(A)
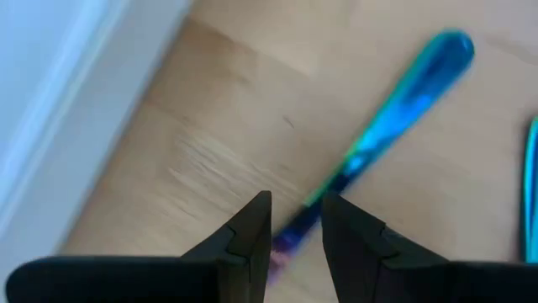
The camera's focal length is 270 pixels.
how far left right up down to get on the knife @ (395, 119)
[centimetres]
right: 4.5, up: 2.7
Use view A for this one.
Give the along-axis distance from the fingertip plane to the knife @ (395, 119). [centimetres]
2.3
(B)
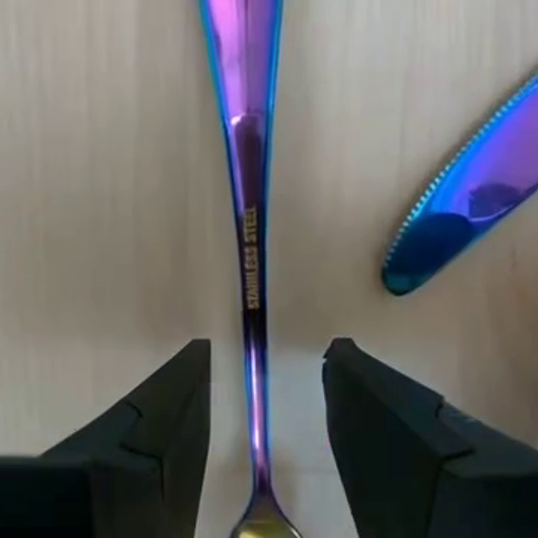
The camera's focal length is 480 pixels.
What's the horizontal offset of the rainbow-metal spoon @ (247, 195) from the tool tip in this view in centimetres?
left: 0.5
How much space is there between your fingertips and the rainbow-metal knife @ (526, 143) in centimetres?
7.2
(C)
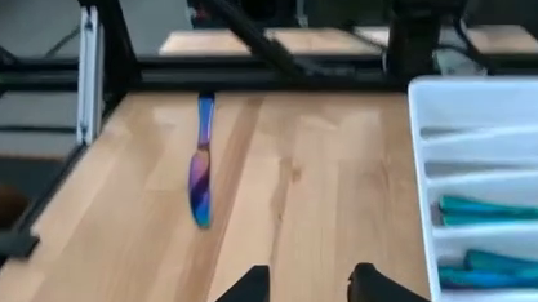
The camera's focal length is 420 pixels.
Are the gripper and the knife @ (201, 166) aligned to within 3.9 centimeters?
no
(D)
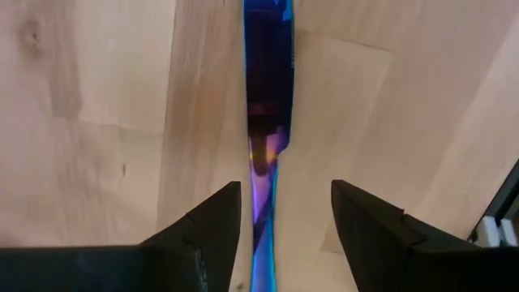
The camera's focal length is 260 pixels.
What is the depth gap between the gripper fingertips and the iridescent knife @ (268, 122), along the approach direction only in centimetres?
1.4
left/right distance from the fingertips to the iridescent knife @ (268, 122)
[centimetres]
left: 0.7
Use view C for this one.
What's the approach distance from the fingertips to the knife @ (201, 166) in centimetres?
31.5
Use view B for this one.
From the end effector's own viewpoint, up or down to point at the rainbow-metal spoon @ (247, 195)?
up
